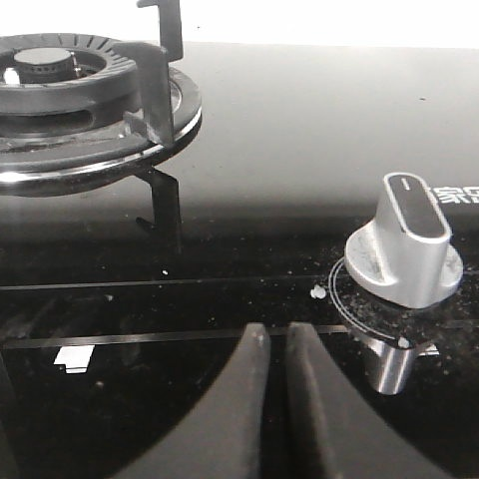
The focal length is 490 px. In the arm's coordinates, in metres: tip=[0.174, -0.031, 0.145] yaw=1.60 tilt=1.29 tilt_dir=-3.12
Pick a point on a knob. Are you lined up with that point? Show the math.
Knob: at (402, 258)
Where the gripper would land if lowered straight down: (272, 446)
Gap right in the image ≈ 0.043 m
Gap up in the image ≈ 0.051 m
Image right, in the arm's axes = (cos(yaw), sin(yaw)) = (cos(1.60), sin(1.60)) = (-0.029, 1.000)
Image up, in the arm's axes = (-sin(yaw), cos(yaw)) = (-1.000, -0.029)
Move = gap right * image right + gap up * image up = 0.043 * (-0.029, 1.000) + 0.051 * (-1.000, -0.029) = (-0.052, 0.042) m
Goal = tip + move = (0.174, -0.031) + (-0.052, 0.042) = (0.122, 0.011) m
Length of the move = sqrt((-0.052)^2 + 0.042^2) = 0.067 m
Lined up (within 0.02 m)? 0.067 >= 0.02, so no
